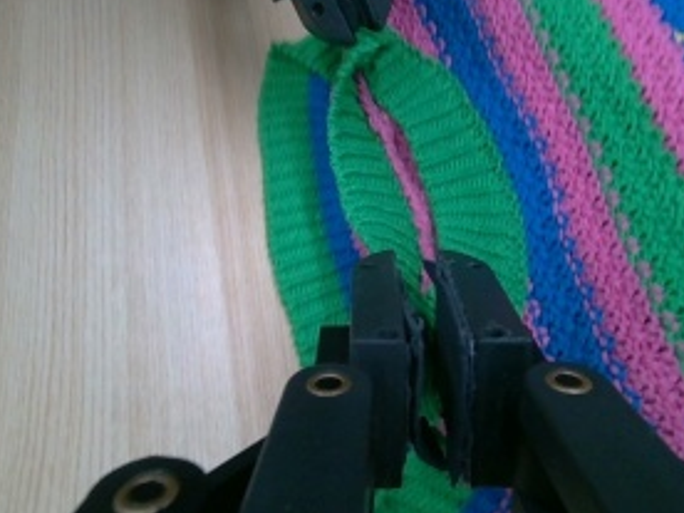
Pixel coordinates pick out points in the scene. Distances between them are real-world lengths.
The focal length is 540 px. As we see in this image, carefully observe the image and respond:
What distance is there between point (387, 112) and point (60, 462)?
0.431 ft

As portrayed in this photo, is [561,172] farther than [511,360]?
Yes

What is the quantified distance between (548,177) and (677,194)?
0.03 meters

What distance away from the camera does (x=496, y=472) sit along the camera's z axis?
7.3cm

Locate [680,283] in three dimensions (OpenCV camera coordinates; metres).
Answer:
(0.077, 0.006, 0.117)

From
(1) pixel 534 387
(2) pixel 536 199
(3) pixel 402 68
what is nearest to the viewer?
(1) pixel 534 387

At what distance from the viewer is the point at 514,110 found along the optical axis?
0.17 m

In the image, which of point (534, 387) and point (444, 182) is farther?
point (444, 182)

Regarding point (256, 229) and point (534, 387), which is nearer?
point (534, 387)

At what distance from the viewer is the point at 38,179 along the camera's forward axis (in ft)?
0.58

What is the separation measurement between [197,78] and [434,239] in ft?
0.35

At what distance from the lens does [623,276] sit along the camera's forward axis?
121mm

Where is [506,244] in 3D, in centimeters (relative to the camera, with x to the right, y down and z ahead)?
(4.1, -0.3, 13.0)

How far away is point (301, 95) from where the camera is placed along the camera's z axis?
0.18 meters

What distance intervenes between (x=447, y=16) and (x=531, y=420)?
0.16 meters

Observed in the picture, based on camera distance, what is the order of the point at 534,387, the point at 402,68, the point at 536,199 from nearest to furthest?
the point at 534,387 → the point at 536,199 → the point at 402,68

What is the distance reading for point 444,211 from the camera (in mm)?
140

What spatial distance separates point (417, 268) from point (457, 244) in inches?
0.55

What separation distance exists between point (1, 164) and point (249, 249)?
91mm

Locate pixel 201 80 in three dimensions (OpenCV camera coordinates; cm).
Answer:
(-4.8, -6.1, 18.9)

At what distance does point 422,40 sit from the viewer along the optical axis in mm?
183

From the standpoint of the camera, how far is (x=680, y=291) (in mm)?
116

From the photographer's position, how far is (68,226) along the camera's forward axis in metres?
0.17
